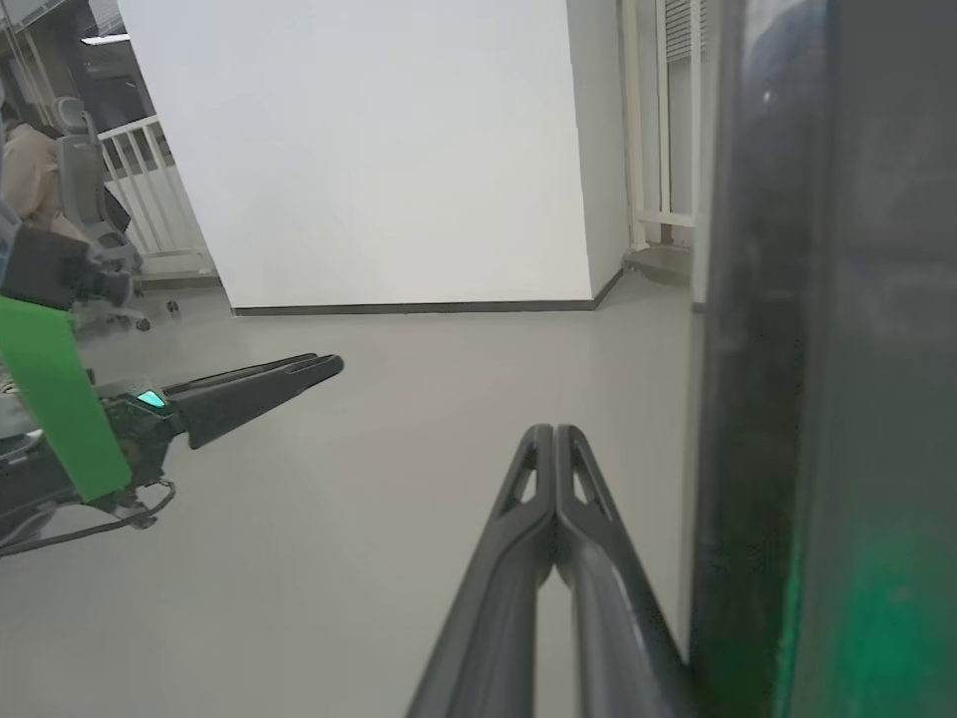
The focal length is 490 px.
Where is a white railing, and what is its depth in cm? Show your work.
Position in the image: (143, 180)
Edges: (123, 126), (178, 272)
Span in pixels = sqrt((178 - 123)^2 + (272 - 126)^2) = 156 px
Physical span: about 72.0 cm
Depth = focal length * physical span / span in pixels = 490 * 72.0 / 156 = 226.2 cm
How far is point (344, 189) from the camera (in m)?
1.68
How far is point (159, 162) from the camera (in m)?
2.22
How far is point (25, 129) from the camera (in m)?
1.64
